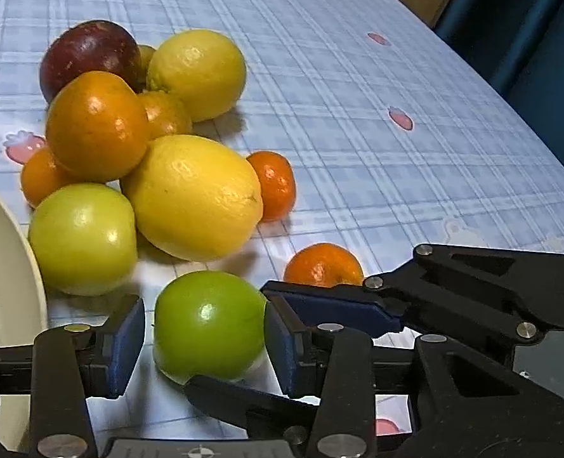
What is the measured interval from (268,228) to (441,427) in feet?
0.639

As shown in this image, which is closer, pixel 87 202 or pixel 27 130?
pixel 87 202

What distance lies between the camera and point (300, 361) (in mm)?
106

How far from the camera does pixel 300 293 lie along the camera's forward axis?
6.74 inches

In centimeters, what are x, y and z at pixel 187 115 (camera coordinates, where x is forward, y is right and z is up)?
(24.2, -4.9, 6.0)

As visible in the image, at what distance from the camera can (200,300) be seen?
0.532ft

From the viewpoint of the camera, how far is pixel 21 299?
0.510 feet

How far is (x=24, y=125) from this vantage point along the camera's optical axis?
0.232 m

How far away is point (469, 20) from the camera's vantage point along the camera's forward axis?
680mm

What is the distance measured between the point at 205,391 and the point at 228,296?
0.112 ft

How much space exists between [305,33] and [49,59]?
28.3 centimetres

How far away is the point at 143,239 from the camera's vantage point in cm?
21.9

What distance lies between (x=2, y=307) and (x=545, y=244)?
0.398 metres

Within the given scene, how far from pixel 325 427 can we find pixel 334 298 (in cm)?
10.3

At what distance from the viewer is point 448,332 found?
0.162 m

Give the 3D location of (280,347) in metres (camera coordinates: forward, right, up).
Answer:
(0.121, 0.000, -0.031)

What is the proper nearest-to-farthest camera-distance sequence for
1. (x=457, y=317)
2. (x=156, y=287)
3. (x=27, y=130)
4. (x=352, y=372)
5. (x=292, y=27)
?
(x=352, y=372) < (x=457, y=317) < (x=156, y=287) < (x=27, y=130) < (x=292, y=27)

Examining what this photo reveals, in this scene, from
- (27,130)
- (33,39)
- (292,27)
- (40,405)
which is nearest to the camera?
(40,405)

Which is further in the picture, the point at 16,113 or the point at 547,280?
the point at 16,113

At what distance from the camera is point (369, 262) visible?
271 mm

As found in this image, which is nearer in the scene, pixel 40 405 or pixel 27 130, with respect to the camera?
pixel 40 405

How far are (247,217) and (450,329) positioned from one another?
9.5cm

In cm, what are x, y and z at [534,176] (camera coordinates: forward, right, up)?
(44.4, 26.5, 4.9)
